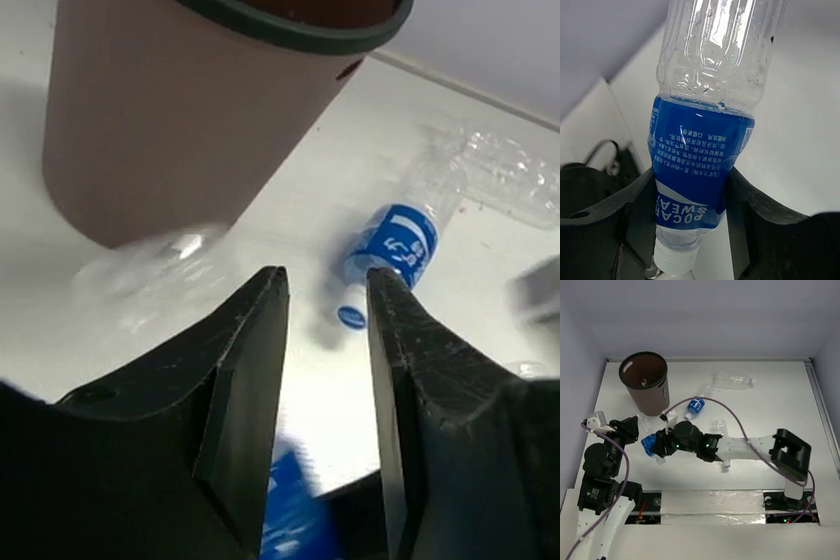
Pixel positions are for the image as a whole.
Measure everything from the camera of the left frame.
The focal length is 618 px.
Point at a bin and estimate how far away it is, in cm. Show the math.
Pixel: (156, 93)
Opposite edges: (55, 28), (375, 48)
Span in pixels = sqrt((375 - 55)^2 + (48 - 28)^2) = 321 px
True span ≈ 17.7 cm
Distance from the camera = focal length * true span / span in pixels = 618 * 17.7 / 321 = 34.1 cm
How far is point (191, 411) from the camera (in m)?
0.07
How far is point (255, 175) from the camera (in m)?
0.40
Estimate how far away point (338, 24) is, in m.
0.40
